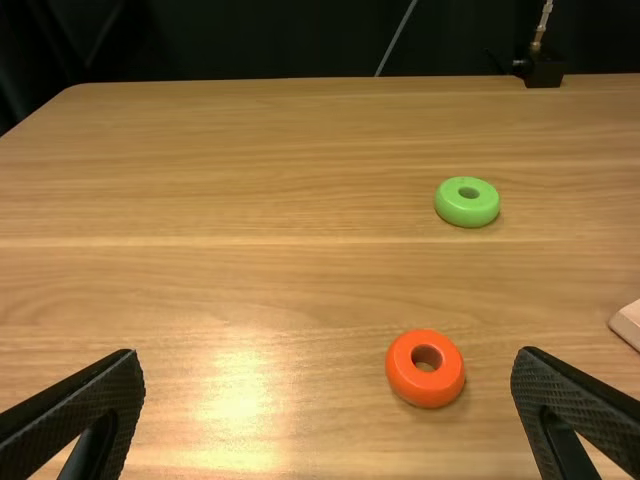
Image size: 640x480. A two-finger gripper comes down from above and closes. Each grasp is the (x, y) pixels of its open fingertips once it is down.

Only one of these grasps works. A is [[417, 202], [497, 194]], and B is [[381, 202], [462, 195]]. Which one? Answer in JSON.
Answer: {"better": "A", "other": "finger_hits_object"}

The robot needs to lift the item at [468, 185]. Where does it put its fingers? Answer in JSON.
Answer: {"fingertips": [[421, 198], [510, 218]]}

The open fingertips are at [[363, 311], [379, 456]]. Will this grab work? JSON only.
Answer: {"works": false, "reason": "slips"}

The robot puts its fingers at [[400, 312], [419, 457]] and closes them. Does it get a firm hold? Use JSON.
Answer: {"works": true}

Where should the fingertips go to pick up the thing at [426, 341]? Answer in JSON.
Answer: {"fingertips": [[368, 355], [480, 396]]}

